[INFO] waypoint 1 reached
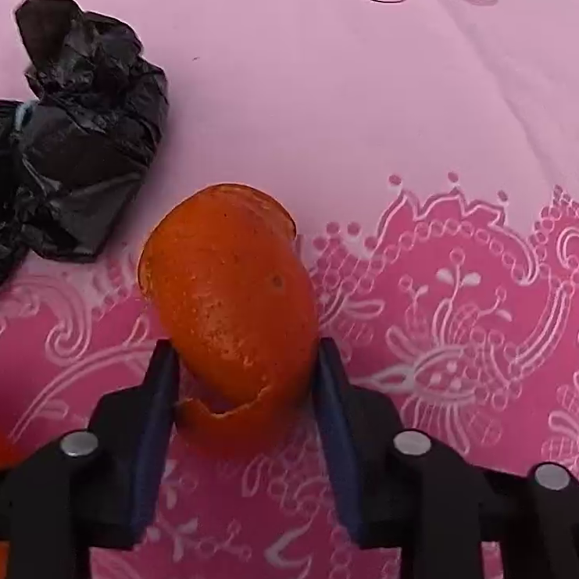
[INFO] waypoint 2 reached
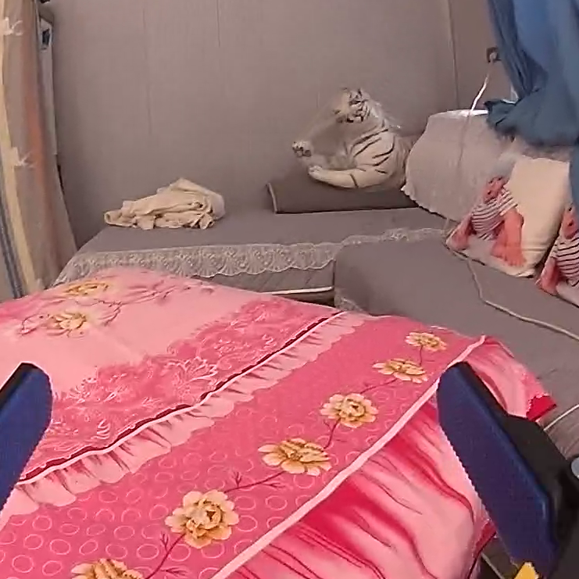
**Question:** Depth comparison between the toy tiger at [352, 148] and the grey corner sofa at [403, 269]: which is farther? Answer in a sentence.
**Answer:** The toy tiger sits farther back.

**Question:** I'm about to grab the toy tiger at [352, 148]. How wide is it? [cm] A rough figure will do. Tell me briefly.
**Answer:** Approximately 50 cm.

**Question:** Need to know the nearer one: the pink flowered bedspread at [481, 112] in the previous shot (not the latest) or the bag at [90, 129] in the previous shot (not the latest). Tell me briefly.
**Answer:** Should be the bag.

